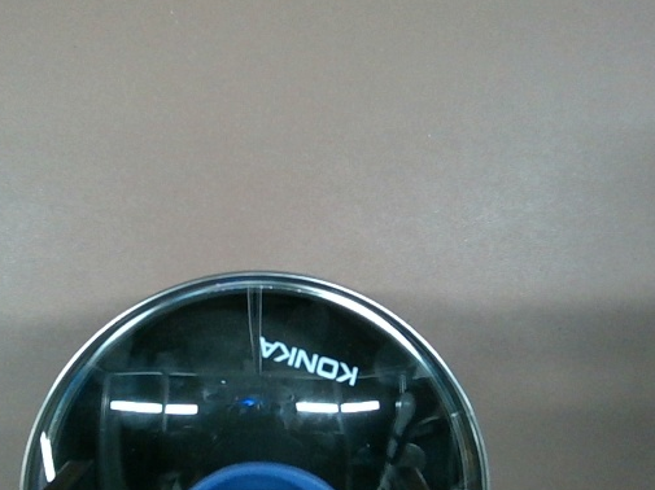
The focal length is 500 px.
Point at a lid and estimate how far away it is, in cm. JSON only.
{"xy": [228, 370], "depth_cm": 18.6}
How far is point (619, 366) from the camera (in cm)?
27.8
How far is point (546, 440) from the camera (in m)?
0.278
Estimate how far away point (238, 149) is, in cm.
26.5
